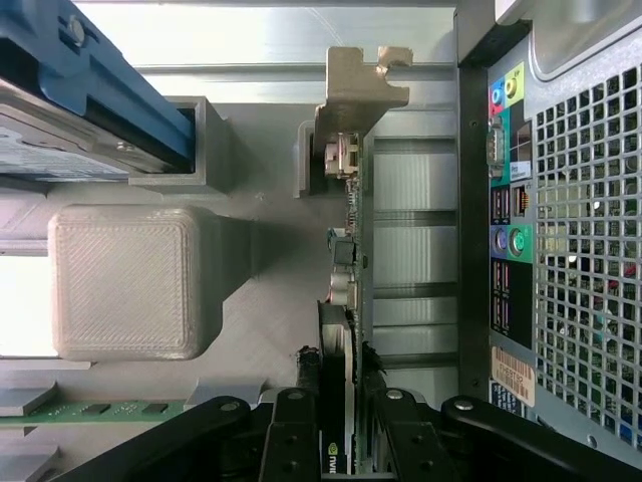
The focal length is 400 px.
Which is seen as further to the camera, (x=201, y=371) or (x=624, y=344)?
(x=201, y=371)

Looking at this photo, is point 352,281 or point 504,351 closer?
point 352,281

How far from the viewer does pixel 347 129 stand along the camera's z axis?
130 mm

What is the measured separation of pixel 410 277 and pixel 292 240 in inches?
2.70

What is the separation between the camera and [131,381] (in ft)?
0.692

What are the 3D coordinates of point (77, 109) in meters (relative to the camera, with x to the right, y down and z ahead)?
(-0.056, -0.031, 0.091)

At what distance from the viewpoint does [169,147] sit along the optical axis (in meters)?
0.149

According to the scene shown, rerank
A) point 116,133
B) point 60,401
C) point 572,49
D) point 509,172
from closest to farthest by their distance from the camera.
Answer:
point 116,133
point 572,49
point 509,172
point 60,401

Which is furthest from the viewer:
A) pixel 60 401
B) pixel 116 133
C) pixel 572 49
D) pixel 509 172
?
pixel 60 401

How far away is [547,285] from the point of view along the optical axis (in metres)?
0.156

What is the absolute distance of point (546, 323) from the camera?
157mm

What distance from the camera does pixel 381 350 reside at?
0.221m

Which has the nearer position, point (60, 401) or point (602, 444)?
point (602, 444)

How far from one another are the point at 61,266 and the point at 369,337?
0.557 feet

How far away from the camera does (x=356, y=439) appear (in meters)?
0.133

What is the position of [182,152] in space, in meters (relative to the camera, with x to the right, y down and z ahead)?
(-0.057, -0.038, 0.161)

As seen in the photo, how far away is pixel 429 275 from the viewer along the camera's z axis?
0.718 ft

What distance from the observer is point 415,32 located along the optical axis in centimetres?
21.2

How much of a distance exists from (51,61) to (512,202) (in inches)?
6.87

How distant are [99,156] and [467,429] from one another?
140 mm

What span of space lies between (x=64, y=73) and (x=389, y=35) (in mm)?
177

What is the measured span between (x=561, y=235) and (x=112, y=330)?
15.0 centimetres

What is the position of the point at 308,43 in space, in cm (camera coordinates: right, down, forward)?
(-0.6, -10.9, 21.2)
